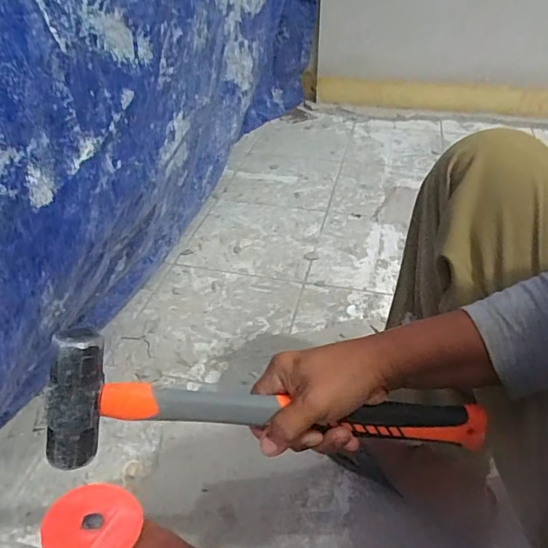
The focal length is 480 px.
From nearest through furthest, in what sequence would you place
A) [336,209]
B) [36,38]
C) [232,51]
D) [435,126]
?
[36,38] → [232,51] → [336,209] → [435,126]

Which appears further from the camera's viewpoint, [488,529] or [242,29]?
[242,29]

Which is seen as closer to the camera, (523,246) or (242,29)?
(523,246)

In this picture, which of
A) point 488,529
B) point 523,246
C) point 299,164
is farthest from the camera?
point 299,164

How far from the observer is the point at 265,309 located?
3.140 ft

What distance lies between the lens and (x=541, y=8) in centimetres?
177.7

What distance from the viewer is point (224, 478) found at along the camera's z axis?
2.210ft

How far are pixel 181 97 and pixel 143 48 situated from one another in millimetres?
148

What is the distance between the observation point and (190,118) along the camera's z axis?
74.4 centimetres

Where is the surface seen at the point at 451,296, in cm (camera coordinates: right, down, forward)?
(17.5, 2.2, 46.8)

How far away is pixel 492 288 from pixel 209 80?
57.9 centimetres

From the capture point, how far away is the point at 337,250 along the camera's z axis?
1120 millimetres

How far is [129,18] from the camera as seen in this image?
493 millimetres

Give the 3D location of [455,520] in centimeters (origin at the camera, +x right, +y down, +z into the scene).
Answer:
(23.1, 31.3, 60.7)

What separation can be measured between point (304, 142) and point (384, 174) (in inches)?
13.06

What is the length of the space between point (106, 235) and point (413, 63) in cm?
170.7

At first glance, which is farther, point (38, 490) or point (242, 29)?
point (242, 29)

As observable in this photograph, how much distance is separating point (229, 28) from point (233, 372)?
0.659 m

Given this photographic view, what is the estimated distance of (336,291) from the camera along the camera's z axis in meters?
0.999

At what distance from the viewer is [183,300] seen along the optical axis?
98.7cm

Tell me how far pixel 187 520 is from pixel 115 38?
22.87 inches

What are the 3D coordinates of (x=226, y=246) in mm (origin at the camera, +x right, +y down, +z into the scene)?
(-114, -65, 1140)

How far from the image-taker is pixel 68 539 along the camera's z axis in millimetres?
385
